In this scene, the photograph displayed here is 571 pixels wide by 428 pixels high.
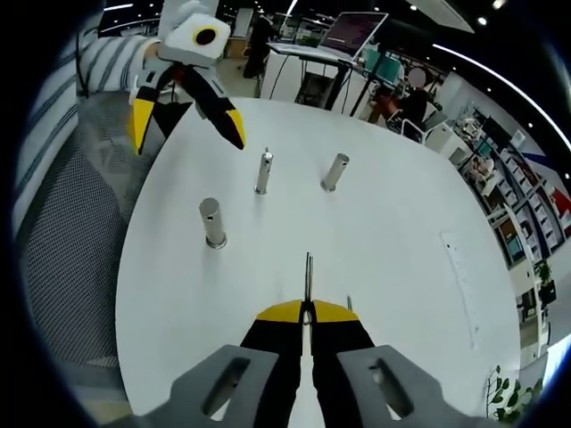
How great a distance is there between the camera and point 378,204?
0.32 meters

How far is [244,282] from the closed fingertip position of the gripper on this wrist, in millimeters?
85

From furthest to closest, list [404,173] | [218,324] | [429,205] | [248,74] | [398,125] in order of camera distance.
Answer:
[248,74], [398,125], [404,173], [429,205], [218,324]

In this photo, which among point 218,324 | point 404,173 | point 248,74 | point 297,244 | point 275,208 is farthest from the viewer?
point 248,74

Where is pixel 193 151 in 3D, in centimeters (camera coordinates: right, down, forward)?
(-17.8, -11.5, 27.3)

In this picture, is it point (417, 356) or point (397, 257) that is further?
point (397, 257)

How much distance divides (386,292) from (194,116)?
1.637 ft

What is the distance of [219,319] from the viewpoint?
15.6cm

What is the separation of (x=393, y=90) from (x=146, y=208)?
236.9cm

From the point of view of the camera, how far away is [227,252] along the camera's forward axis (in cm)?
19.9

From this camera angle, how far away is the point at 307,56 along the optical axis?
1.345ft

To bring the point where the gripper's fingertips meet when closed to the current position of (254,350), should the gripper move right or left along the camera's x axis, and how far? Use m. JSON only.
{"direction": "left", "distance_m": 0.019}

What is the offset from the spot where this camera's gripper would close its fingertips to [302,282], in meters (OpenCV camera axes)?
(0.002, 0.010, 0.078)

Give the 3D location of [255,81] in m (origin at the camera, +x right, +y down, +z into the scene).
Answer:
(-0.714, -2.323, 2.543)

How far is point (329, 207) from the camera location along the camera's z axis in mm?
280

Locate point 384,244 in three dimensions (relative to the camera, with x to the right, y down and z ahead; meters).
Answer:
(0.133, 0.041, 0.268)

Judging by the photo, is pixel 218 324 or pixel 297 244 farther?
pixel 297 244

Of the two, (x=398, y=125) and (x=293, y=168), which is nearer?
(x=293, y=168)

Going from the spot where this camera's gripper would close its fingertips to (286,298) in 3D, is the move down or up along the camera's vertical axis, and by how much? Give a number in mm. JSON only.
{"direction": "down", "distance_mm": 23}

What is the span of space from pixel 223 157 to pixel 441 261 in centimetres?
44.5

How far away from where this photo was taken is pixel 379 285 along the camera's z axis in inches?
8.87

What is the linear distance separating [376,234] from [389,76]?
1700 millimetres

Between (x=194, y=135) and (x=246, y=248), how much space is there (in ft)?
0.84

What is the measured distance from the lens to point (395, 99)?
1552 millimetres

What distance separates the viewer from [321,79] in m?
1.73

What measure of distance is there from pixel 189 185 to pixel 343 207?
232mm

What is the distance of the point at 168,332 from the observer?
0.13 m
